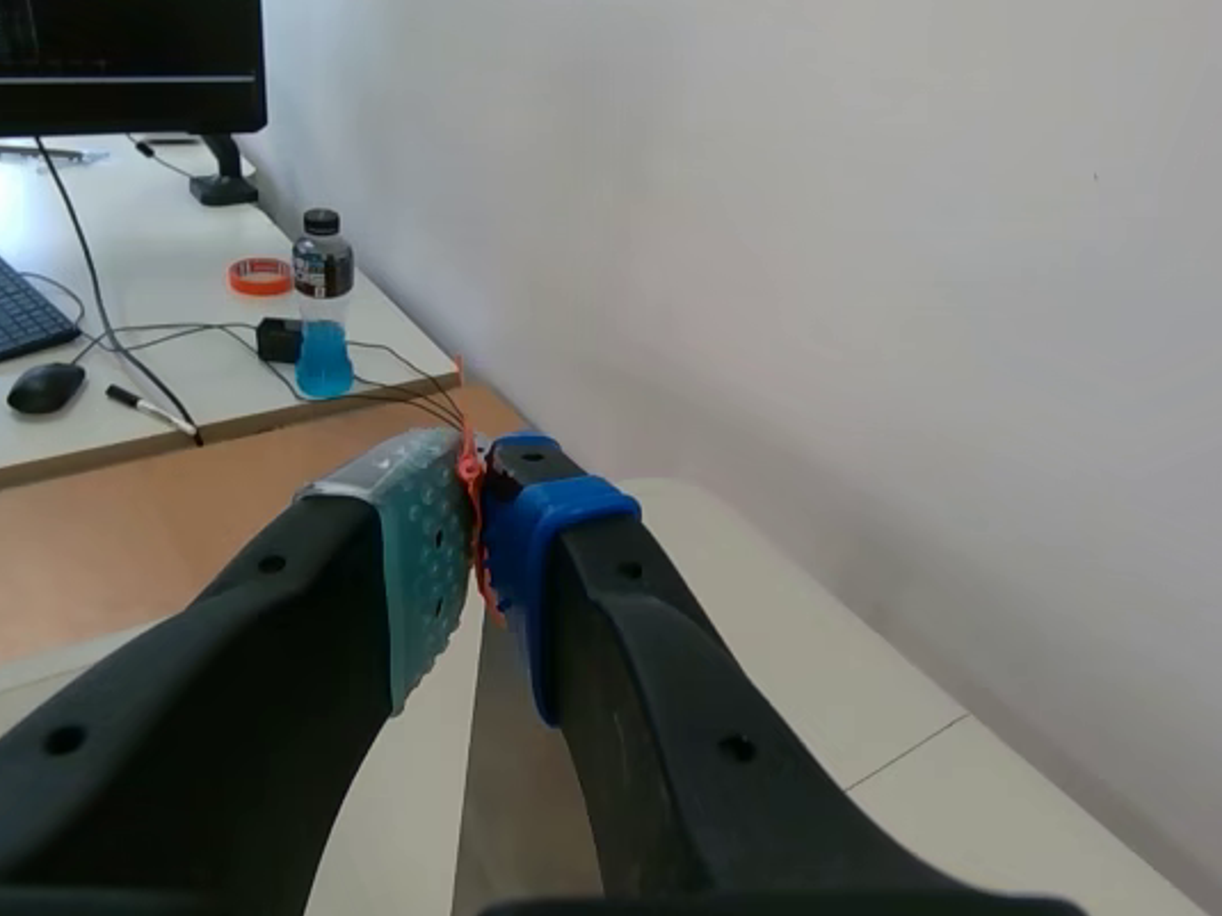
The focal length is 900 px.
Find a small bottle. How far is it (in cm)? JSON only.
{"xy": [318, 254], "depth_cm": 99.2}
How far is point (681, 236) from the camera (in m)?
0.82
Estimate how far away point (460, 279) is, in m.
1.18
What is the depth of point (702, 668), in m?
0.07
